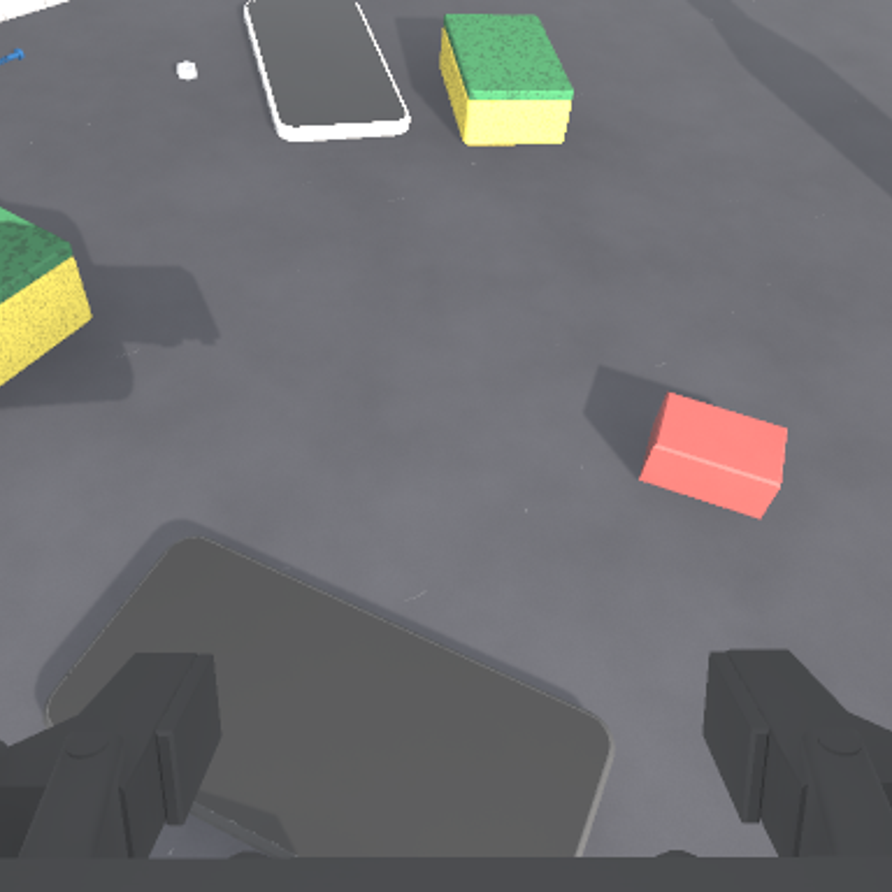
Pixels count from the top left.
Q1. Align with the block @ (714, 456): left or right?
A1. right

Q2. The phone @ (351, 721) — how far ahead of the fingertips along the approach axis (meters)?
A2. 0.104 meters

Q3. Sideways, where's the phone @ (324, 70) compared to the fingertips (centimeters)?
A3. 7.6 centimeters left

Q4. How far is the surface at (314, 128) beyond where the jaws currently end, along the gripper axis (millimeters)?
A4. 362 millimeters

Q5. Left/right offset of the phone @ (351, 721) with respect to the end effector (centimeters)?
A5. 3.1 centimeters left

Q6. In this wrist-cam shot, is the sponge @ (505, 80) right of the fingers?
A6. yes

